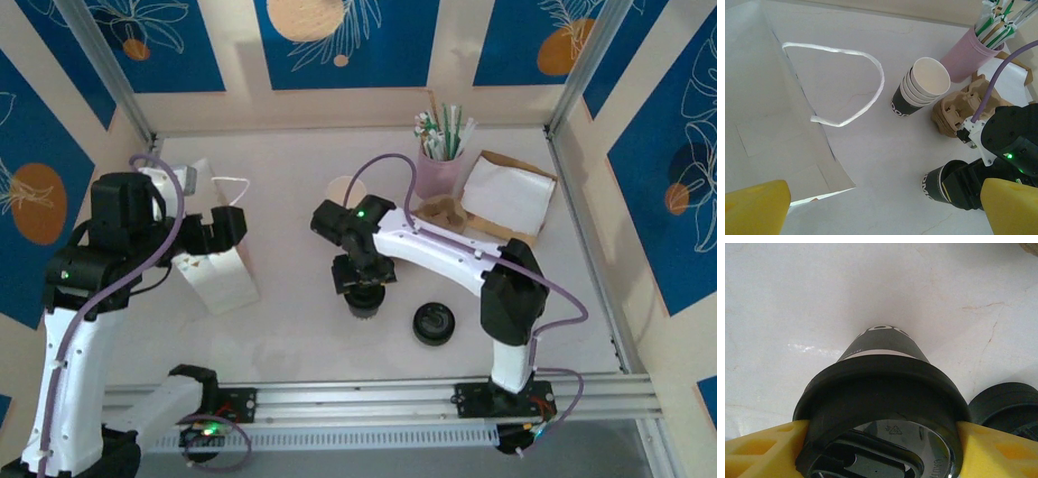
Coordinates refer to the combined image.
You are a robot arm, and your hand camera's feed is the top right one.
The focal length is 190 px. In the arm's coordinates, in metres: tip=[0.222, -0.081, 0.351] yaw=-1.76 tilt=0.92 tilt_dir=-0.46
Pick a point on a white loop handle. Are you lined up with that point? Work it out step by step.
White loop handle: pixel (847, 84)
Where the gripper would land if it went straight down: (829, 200)
Gap right in the picture ≈ 0.016 m
Gap up in the picture ≈ 0.278 m
Picture right, in the arm's axes = (cos(yaw), sin(yaw)) = (cos(-1.76), sin(-1.76)) = (-0.188, -0.982)
Picture up, in the arm's axes = (-sin(yaw), cos(yaw)) = (0.982, -0.188)
Move = gap right * picture right + gap up * picture up = 0.016 * (-0.188, -0.982) + 0.278 * (0.982, -0.188) = (0.270, -0.068) m
New position = tip + move = (0.222, -0.081) + (0.270, -0.068) = (0.492, -0.149) m
Distance to move = sqrt(0.270^2 + (-0.068)^2) = 0.278 m
Lined up (within 0.02 m)? 0.278 >= 0.02, so no
